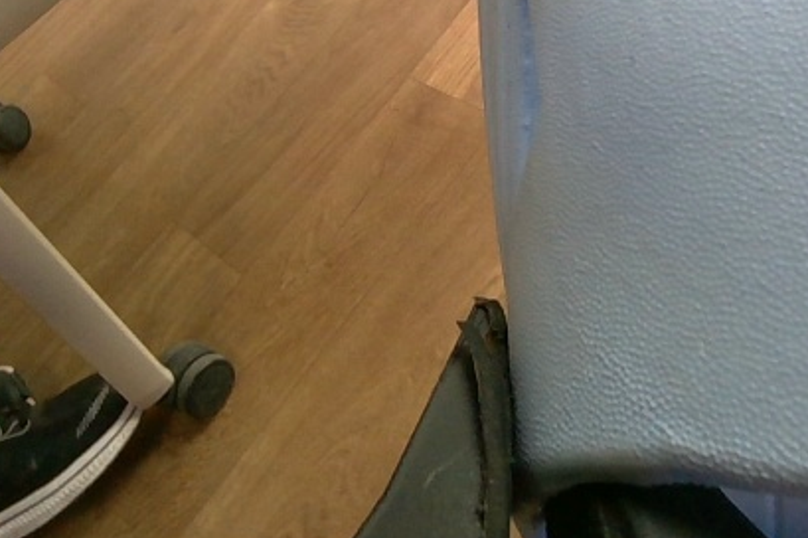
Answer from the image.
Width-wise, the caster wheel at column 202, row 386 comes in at 5.5 centimetres.
